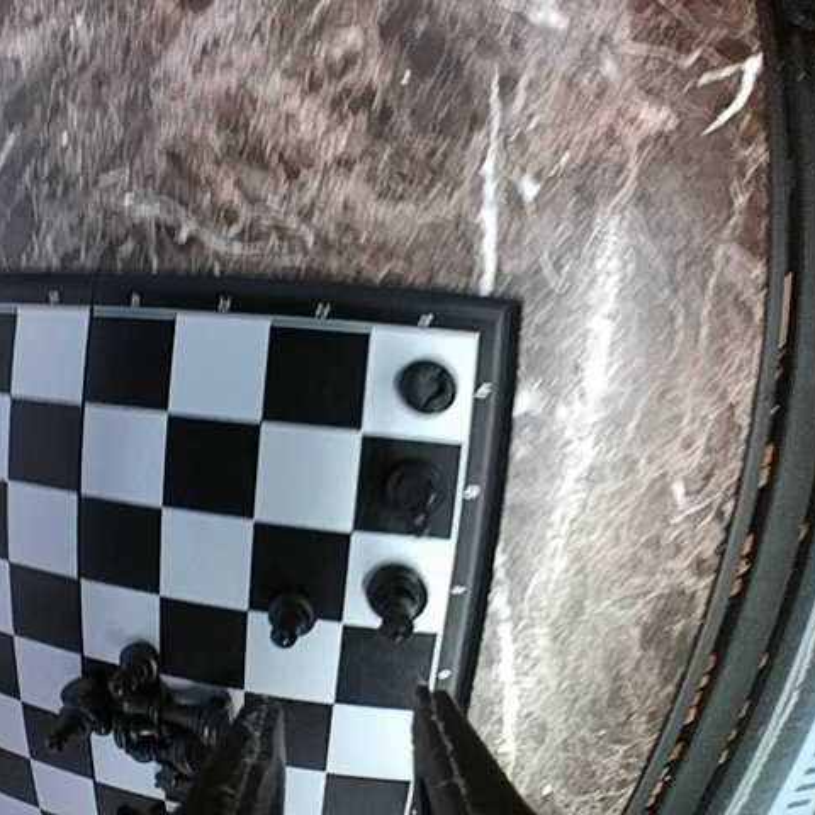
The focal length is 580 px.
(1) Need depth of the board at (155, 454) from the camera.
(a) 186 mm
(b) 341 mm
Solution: (a)
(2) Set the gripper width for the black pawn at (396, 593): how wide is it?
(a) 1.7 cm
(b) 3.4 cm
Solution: (a)
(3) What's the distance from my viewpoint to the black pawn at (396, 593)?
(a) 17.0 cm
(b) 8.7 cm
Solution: (a)
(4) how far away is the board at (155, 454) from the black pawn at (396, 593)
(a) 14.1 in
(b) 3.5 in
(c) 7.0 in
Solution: (b)
